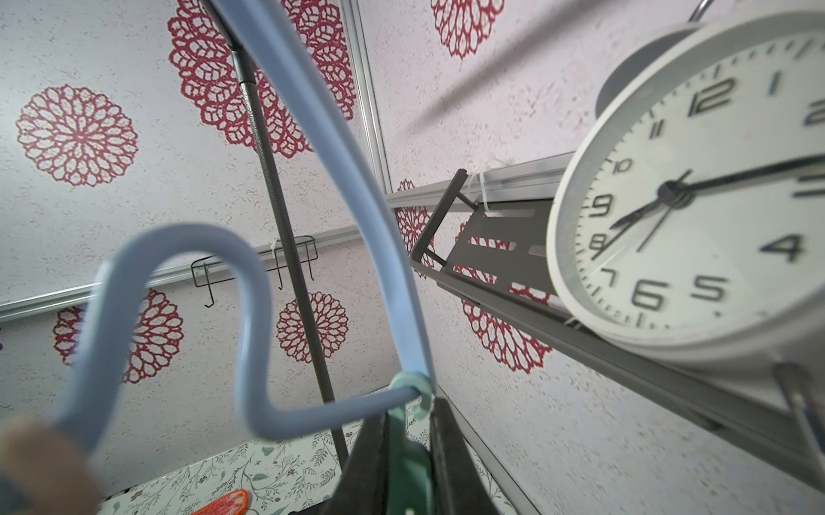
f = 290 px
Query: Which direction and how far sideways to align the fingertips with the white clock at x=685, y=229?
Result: I need to move sideways to line up with the white clock at x=685, y=229, and the move is 0.087 meters right.
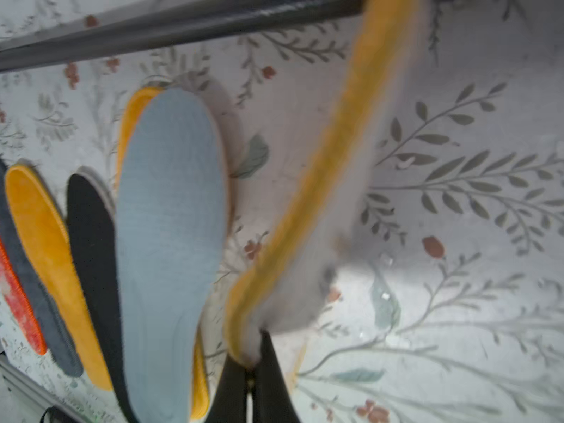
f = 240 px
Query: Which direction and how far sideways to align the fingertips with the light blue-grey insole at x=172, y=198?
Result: I need to move sideways to line up with the light blue-grey insole at x=172, y=198, and the move is 0.051 meters left.
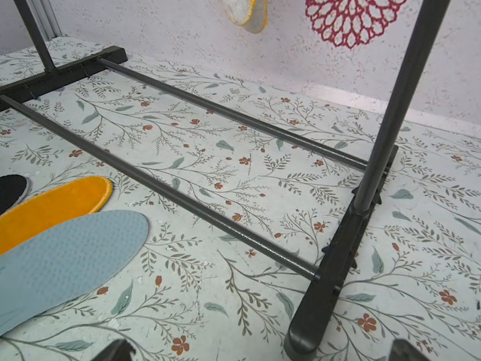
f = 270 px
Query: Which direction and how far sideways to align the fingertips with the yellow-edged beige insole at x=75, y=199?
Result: I need to move sideways to line up with the yellow-edged beige insole at x=75, y=199, and the move is 0.223 meters left.
